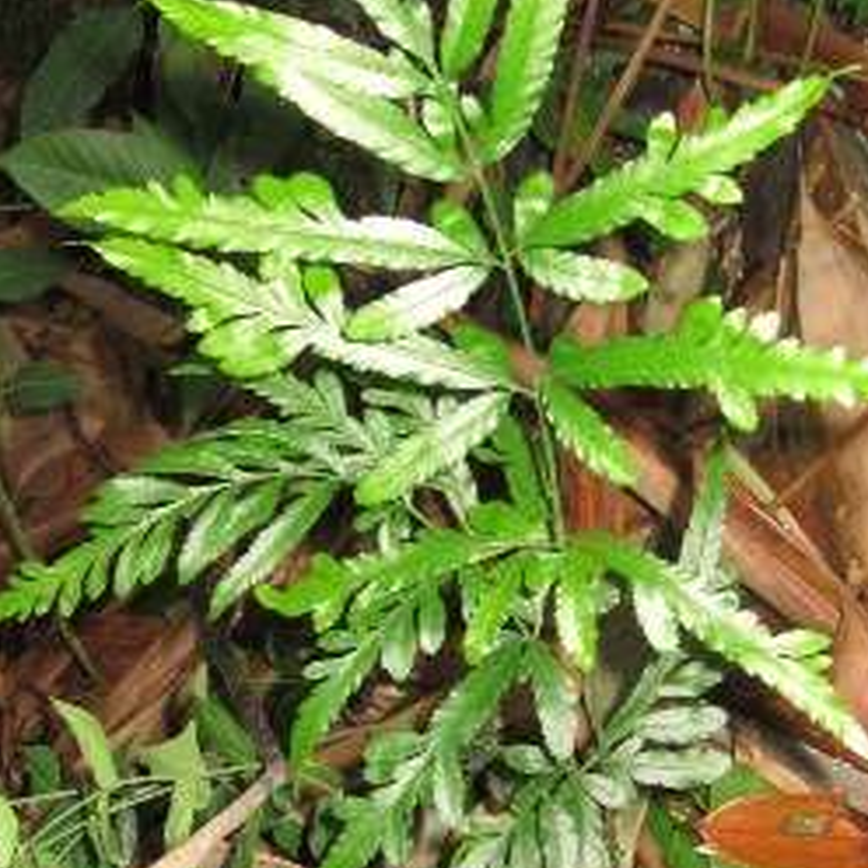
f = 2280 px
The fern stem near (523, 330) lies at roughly 27.6 inches from the camera.
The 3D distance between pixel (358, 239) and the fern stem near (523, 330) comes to 2.5 inches.
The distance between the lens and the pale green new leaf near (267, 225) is 25.5 inches.
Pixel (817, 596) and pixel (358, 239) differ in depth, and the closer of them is pixel (358, 239).
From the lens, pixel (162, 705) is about 44.7 inches away.
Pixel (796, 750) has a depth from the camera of 39.4 inches.
